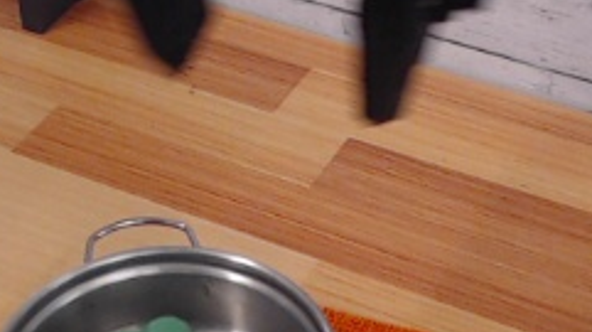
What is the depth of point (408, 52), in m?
0.346
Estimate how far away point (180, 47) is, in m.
0.386
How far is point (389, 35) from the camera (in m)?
0.344
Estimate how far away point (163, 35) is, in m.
0.373
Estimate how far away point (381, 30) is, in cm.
34.3
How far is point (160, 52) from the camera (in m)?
0.379
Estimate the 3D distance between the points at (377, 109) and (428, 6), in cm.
3.6
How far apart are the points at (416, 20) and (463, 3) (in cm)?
1.2
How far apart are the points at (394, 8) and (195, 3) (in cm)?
7.2
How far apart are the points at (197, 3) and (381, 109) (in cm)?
6.0
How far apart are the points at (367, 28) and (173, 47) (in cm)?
6.0
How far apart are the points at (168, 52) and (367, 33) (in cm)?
5.9
